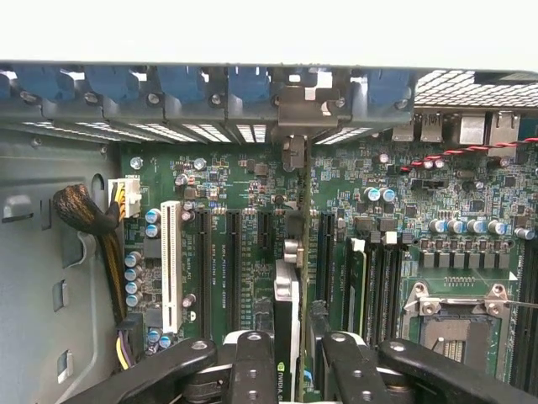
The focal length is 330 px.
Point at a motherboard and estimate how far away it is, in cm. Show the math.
Position in the image: (415, 252)
Endpoints: (125, 276), (523, 259)
Span in the image = sqrt((523 - 125)**2 + (276 - 259)**2) = 398 px
Real span ~ 27.7 cm
Depth = focal length * real span / span in the image = 330 * 27.7 / 398 = 23.0 cm
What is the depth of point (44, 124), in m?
0.126
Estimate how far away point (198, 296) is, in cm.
23.0
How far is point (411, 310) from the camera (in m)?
0.232
